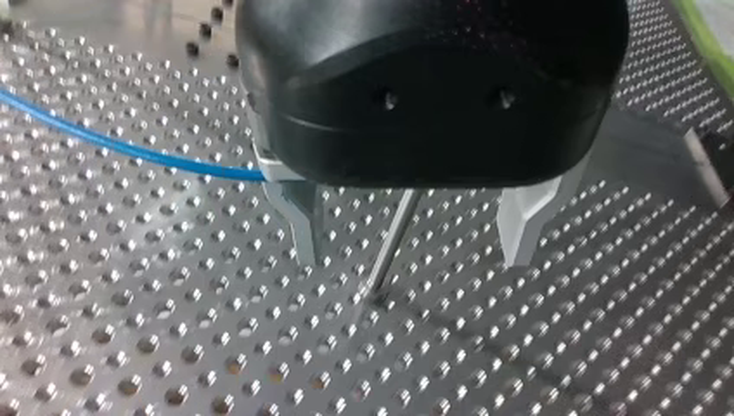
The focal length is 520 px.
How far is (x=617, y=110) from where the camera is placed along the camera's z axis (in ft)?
1.65

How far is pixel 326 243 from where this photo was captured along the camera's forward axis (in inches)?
12.08

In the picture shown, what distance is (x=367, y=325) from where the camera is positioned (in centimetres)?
27.8

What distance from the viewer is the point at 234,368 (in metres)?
0.24

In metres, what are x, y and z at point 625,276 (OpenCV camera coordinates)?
(0.169, 0.035, 0.352)

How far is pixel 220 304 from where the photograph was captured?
26.4cm

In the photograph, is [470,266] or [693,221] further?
[693,221]

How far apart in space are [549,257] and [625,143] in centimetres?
18.8

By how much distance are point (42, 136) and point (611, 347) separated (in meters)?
0.35

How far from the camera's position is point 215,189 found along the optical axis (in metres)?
0.31

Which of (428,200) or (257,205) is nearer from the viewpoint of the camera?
(257,205)

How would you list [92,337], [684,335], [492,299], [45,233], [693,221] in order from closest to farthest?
1. [92,337]
2. [45,233]
3. [492,299]
4. [684,335]
5. [693,221]

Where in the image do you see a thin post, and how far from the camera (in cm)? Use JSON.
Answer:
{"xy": [393, 252], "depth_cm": 26.6}

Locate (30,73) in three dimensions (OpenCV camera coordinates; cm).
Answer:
(-22.1, -9.7, 34.0)

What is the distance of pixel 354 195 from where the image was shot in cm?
33.9

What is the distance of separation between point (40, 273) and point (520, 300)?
10.06 inches

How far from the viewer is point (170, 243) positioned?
0.28 meters

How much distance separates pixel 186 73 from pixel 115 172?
0.11 m

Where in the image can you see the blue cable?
(130,148)
